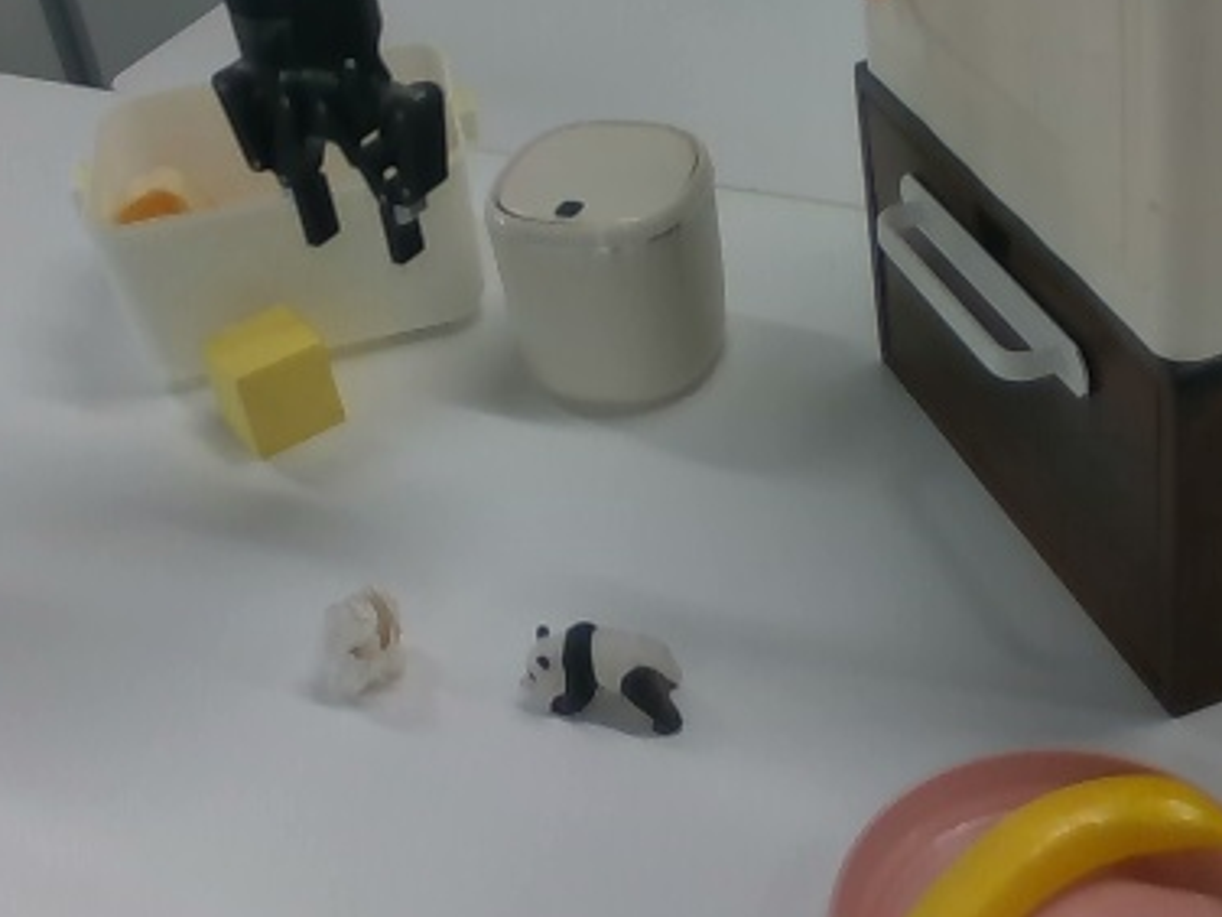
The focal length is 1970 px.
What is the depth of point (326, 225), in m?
1.090
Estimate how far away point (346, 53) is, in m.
0.985
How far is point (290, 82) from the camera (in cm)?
102.1
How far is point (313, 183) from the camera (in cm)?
107.5
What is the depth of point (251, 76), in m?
1.046
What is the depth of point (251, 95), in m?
1.052
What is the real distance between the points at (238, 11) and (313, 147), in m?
0.113
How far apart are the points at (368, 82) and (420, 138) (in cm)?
3.8
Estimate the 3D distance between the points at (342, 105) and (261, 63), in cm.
4.7
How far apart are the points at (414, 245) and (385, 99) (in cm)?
8.7
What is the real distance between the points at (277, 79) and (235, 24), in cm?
4.9
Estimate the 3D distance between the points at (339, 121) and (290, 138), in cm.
4.3
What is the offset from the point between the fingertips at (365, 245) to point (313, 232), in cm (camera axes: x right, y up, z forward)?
-2.9, 0.7, 0.5
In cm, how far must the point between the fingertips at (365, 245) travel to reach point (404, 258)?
3.6
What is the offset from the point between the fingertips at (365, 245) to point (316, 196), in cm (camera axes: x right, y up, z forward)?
-2.7, 2.7, 0.2
